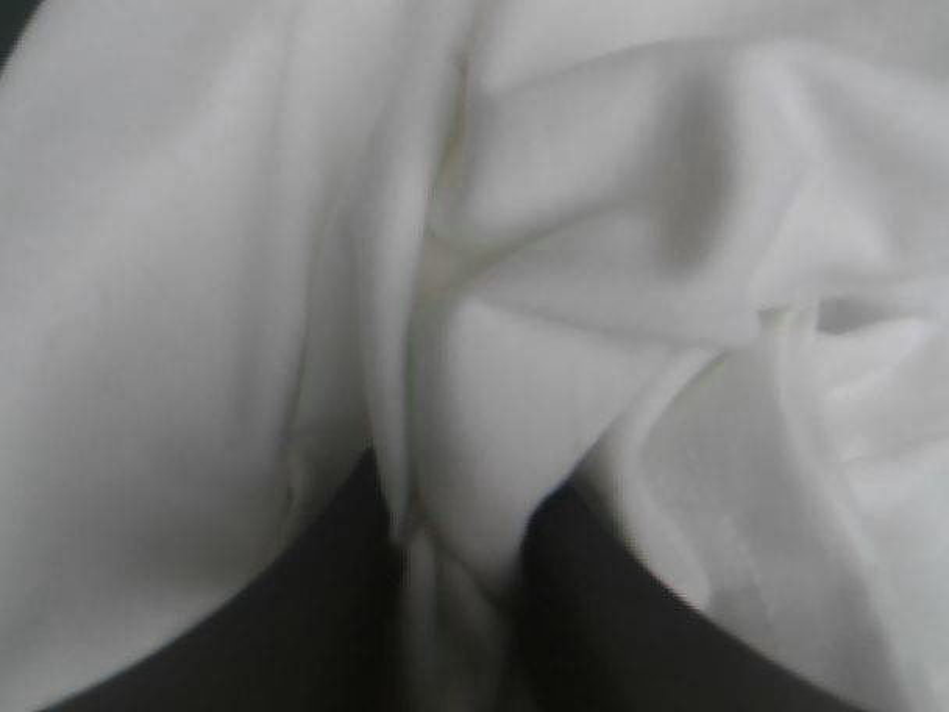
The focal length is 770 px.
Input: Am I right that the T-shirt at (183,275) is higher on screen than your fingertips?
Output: yes
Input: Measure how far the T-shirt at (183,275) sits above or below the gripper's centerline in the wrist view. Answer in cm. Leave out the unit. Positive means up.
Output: 3.5
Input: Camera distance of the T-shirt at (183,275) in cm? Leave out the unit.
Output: 11.8
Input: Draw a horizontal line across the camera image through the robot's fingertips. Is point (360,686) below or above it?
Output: below
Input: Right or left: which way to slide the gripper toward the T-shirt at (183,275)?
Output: left
